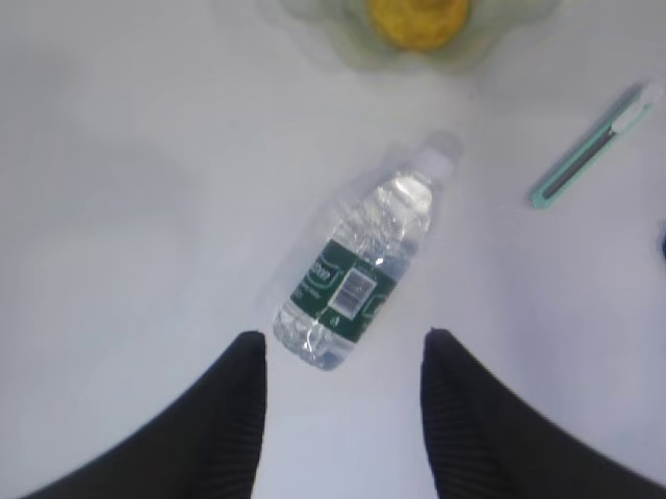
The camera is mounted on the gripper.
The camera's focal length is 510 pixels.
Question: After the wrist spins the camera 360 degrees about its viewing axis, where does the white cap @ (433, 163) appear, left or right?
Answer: Right.

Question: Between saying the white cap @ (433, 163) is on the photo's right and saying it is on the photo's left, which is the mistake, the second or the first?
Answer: The second.

